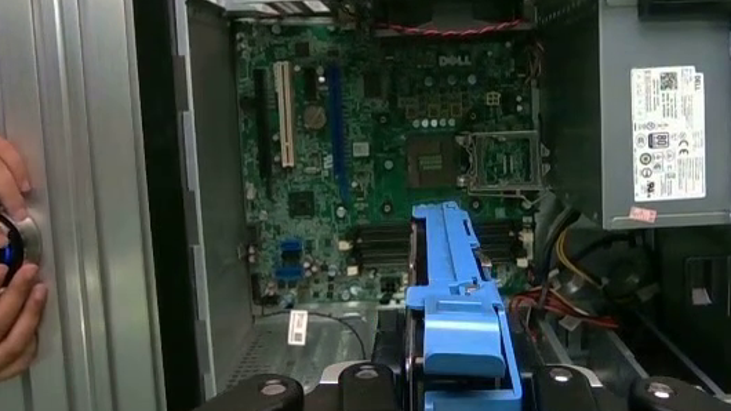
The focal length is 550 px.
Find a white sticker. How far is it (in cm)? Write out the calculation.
Position in the image: (668, 94)
Endpoints: (666, 68), (670, 199)
Size in the image = sqrt((670 - 666)^2 + (199 - 68)^2) = 131 px
True size: about 7.6 cm
Depth = focal length * true size / size in the image = 550 * 7.6 / 131 = 31.9 cm
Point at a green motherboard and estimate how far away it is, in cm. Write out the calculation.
Position in the image: (364, 127)
Endpoints: (242, 163), (541, 154)
Size in the image = sqrt((541 - 242)^2 + (163 - 154)^2) = 299 px
True size: about 24.6 cm
Depth = focal length * true size / size in the image = 550 * 24.6 / 299 = 45.3 cm
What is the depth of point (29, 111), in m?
0.468
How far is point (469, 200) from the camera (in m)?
0.459
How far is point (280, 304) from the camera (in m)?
0.464
